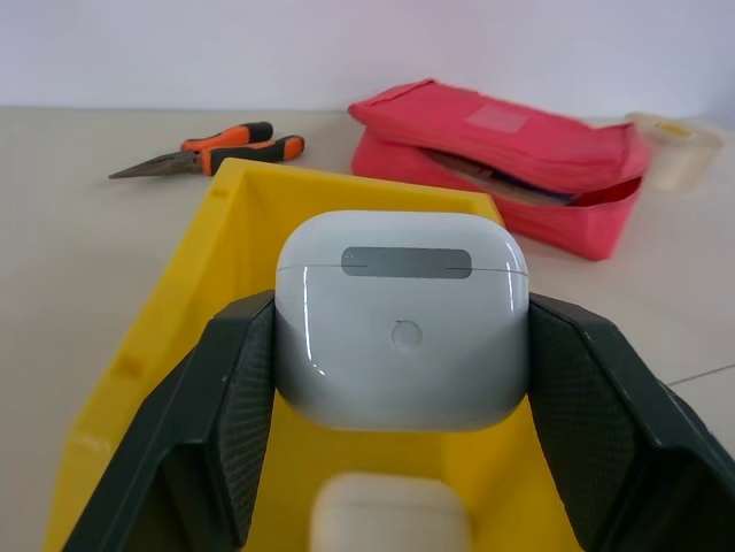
<question>What's the extra depth of pixel x=351, y=153 beyond pixel x=544, y=169?</question>
<answer>~12.5 cm</answer>
<question>Please verify whether the lens is less than 6.5 cm from pixel x=349, y=294. Return a boolean.</question>
<answer>false</answer>
<question>So how far away from us is pixel x=279, y=342 in this picture?</question>
<answer>~8.8 cm</answer>
